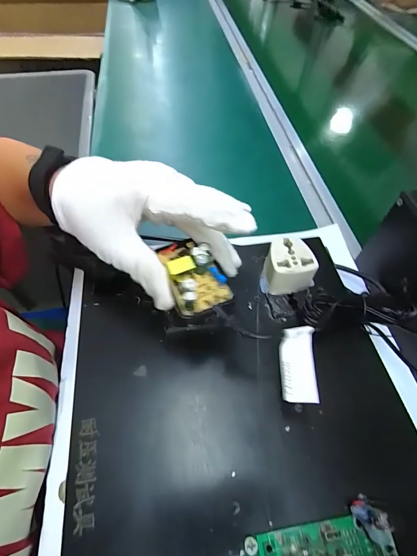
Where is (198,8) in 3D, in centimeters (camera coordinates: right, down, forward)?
(-2.8, -79.9, 90.6)

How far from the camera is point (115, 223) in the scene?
199 mm

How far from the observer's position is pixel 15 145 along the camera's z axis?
1.008 feet

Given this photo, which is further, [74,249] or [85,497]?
[74,249]

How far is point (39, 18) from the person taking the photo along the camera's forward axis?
4.455 feet

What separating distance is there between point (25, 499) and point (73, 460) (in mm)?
52

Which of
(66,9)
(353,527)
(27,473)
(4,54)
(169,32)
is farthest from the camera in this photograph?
(66,9)

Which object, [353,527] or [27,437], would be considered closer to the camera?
[353,527]

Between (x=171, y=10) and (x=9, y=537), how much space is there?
3.953 feet

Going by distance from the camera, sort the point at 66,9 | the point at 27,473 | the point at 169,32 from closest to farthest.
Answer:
the point at 27,473, the point at 169,32, the point at 66,9

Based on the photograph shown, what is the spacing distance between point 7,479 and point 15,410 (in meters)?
0.042

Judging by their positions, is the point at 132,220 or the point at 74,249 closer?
the point at 132,220

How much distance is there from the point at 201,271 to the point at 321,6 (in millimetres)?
1105

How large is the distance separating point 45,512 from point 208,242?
232 millimetres

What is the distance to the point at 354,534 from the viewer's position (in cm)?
17.3

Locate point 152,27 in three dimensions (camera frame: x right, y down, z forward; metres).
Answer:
(-0.155, -0.694, 0.845)

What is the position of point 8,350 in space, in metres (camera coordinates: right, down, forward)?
(-0.144, 0.052, 0.221)

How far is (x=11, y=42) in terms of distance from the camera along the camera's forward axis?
1.015 metres

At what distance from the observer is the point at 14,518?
19.7 cm

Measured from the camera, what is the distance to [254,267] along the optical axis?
11.23 inches

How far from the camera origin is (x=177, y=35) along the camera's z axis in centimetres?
81.8

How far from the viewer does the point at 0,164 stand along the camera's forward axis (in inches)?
12.29

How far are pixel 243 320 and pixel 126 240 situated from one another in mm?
115
